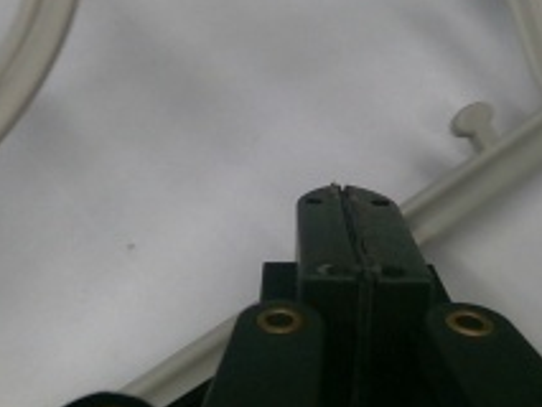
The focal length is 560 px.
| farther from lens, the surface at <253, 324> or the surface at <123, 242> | the surface at <123, 242> |
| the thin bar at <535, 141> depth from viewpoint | 14.1 cm |
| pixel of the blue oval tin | not in this picture |
